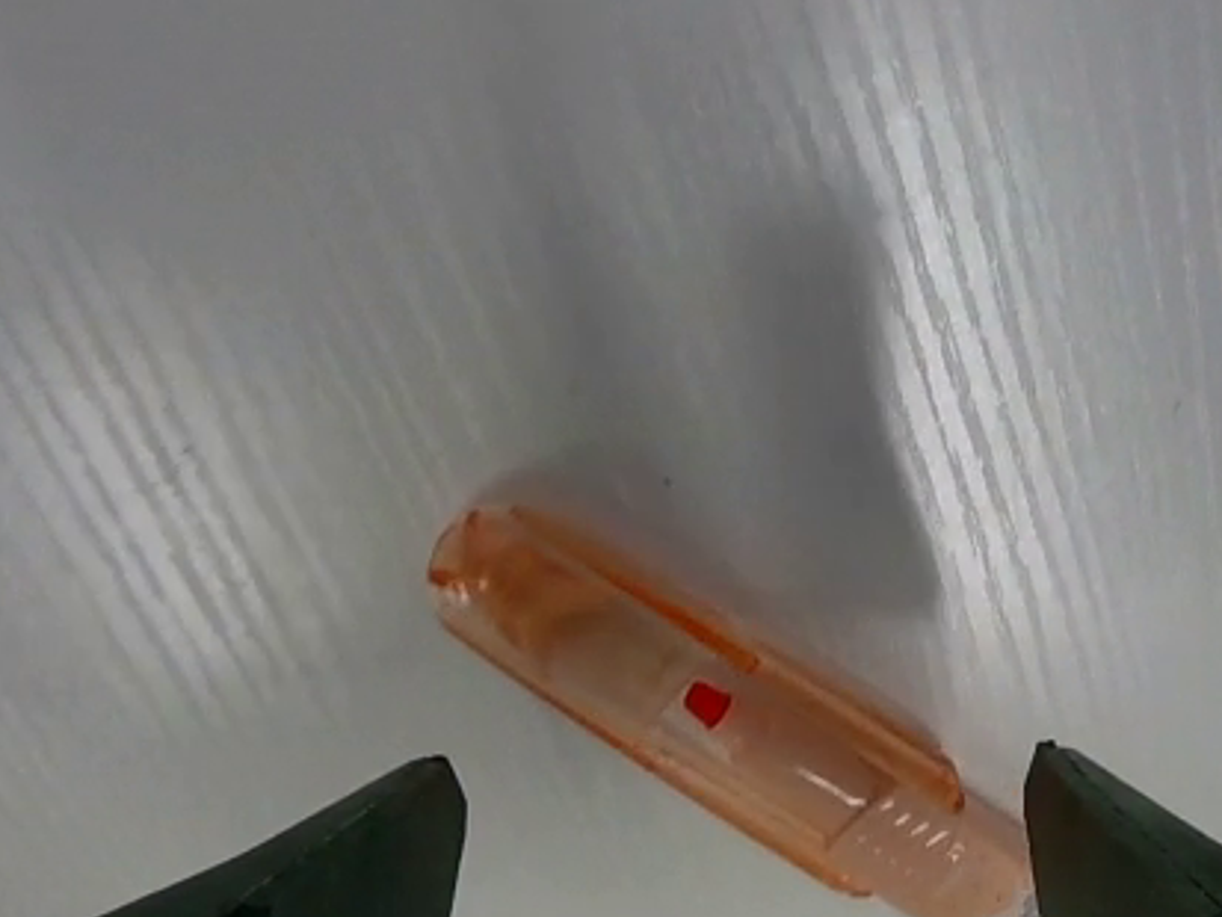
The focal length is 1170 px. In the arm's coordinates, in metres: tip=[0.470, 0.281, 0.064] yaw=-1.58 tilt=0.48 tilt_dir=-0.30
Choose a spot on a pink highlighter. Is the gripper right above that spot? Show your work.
Pink highlighter: at (829, 782)
Spot straight below the gripper: (724, 695)
Offset right in the image ≈ 0.015 m
Offset up in the image ≈ -0.015 m
Image right, in the arm's axes = (cos(yaw), sin(yaw)) = (cos(-1.58), sin(-1.58)) = (-0.009, -1.000)
Image up, in the arm's axes = (-sin(yaw), cos(yaw)) = (1.000, -0.009)
Move = offset right × image right + offset up × image up = 0.015 × (-0.009, -1.000) + (-0.015) × (1.000, -0.009) = (-0.015, -0.015) m
New position = tip + move = (0.470, 0.281) + (-0.015, -0.015) = (0.455, 0.266) m
Distance to move = √((-0.015)² + (-0.015)²) = 0.021 m
Lined up (within 0.02 m)? 0.021 ≥ 0.02, so no
